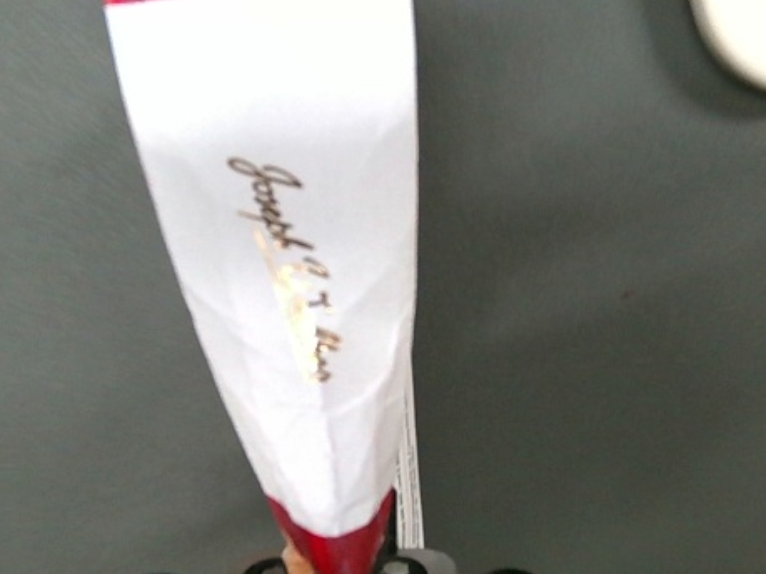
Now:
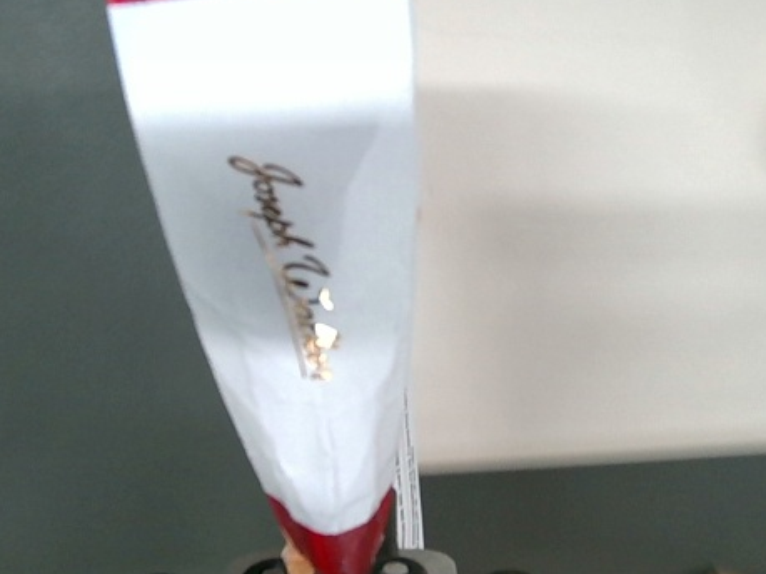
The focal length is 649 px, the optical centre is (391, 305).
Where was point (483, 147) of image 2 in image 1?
out of view
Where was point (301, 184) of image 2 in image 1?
moved
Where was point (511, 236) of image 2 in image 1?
out of view
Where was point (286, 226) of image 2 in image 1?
moved
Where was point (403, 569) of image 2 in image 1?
on the gripper
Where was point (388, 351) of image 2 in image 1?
moved
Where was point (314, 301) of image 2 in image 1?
moved
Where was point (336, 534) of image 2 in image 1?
moved
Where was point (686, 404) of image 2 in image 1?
out of view
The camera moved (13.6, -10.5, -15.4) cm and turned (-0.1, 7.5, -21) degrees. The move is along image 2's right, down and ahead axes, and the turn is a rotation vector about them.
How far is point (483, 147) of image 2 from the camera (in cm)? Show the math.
Match in image 1: out of view, so can't triangulate
Depth by eye ≈ 31.0 cm
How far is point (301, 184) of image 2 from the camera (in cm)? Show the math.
Match in image 1: it moved, so can't triangulate
Depth by eye ≈ 8.4 cm
